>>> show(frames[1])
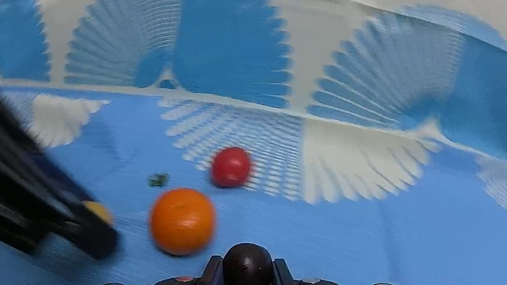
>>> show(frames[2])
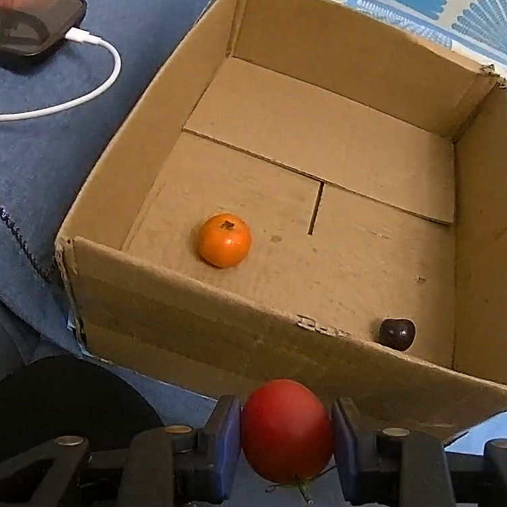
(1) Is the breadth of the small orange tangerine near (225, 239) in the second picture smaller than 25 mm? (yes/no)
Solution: No
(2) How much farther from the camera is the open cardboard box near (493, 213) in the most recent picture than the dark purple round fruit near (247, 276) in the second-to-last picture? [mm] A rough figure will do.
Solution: 264 mm
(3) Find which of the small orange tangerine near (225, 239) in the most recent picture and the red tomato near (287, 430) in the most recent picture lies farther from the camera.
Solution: The small orange tangerine
